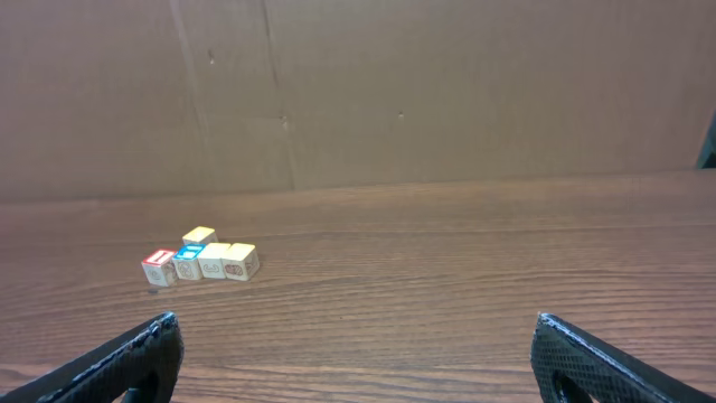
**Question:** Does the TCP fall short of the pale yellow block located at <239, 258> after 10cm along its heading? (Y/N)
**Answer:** Y

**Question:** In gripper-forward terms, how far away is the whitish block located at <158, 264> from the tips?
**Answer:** 27.2cm

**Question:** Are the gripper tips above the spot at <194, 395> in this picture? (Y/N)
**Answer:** Y

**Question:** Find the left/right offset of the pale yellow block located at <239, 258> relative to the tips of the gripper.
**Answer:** left by 13.3cm

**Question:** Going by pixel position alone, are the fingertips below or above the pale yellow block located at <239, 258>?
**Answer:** below

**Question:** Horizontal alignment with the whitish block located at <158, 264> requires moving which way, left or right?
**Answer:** left

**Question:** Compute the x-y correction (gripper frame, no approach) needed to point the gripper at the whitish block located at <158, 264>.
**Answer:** left by 22.7cm, then down by 16.8cm

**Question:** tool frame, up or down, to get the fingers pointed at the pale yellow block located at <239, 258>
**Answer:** down

